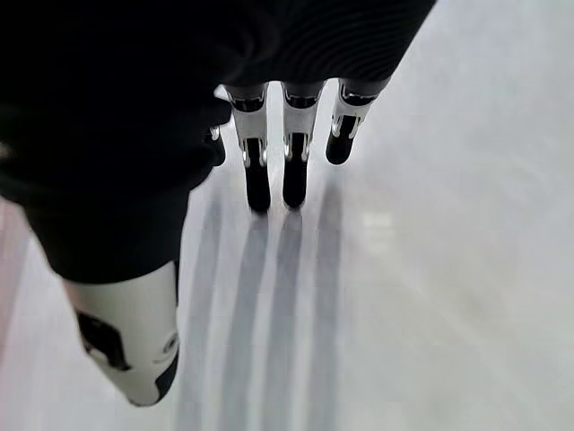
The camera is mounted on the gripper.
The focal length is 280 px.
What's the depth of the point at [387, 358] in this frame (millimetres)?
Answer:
Roughly 182 millimeters.
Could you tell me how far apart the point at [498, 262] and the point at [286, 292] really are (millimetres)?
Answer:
Roughly 137 millimeters.
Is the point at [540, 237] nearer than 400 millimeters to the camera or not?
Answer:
Yes.
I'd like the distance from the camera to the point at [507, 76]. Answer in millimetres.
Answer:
Roughly 193 millimeters.
